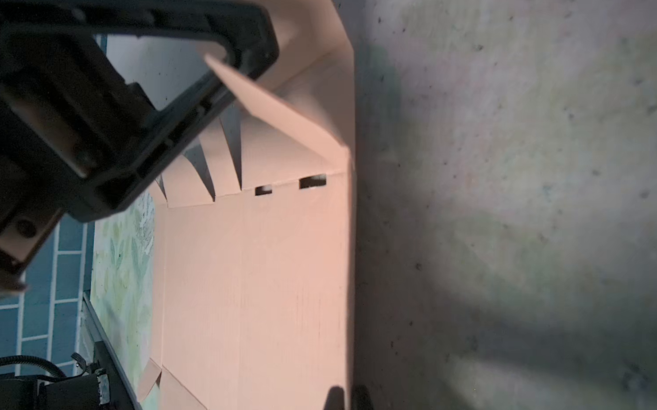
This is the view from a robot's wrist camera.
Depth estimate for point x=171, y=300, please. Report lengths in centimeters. 25.2 cm
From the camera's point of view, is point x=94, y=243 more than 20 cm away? Yes
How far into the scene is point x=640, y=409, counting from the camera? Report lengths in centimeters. 6.2 cm
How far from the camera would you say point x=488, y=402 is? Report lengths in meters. 0.085 m
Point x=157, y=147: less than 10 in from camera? Yes
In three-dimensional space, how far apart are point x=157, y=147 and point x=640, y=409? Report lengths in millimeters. 153 mm
